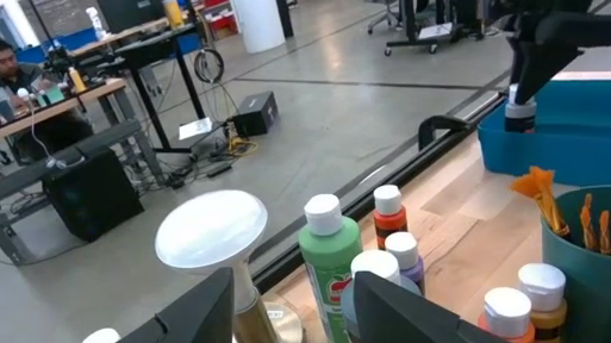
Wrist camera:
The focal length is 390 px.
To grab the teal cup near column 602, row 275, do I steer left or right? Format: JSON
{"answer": "right"}

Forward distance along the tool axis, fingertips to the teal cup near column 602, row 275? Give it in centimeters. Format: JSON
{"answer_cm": 12.1}

